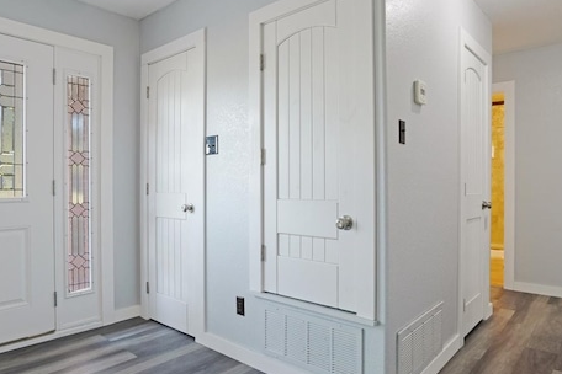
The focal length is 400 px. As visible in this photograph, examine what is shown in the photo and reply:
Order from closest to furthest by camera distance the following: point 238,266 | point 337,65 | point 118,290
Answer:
point 337,65
point 238,266
point 118,290

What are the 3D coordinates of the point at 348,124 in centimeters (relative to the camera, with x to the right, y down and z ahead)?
(33, -31, 200)

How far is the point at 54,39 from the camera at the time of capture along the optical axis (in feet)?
9.27

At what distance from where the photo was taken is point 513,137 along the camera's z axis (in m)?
4.34

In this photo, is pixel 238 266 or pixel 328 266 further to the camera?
pixel 238 266

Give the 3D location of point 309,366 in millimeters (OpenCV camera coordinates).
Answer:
(153, 968, 2149)

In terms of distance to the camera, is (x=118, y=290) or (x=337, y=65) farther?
(x=118, y=290)

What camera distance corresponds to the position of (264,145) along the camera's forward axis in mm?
2390

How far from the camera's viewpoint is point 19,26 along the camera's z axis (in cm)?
265

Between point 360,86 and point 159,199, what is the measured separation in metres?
1.92

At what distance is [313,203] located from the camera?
7.02ft

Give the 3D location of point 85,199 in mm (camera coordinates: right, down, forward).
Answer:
(-1520, 101, 3032)

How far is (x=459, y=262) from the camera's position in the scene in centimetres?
278

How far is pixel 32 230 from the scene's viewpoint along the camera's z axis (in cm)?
272

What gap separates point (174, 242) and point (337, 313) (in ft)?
4.98

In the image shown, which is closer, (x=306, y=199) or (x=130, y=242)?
(x=306, y=199)

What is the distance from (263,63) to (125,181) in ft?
5.39

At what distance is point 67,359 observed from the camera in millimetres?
2487

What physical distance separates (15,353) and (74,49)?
2185mm

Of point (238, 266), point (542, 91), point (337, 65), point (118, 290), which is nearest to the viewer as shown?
point (337, 65)

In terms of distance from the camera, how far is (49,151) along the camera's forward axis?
2.80 m

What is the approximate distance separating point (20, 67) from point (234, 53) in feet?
4.90

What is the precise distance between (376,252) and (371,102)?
28.1 inches
